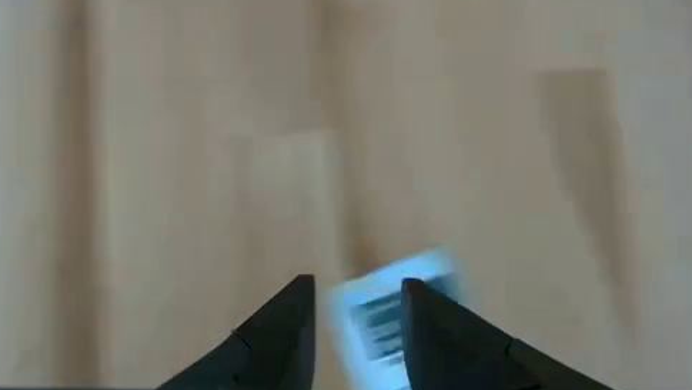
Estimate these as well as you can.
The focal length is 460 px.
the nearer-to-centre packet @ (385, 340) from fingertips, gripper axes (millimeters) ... right 11, down 40, forward 43
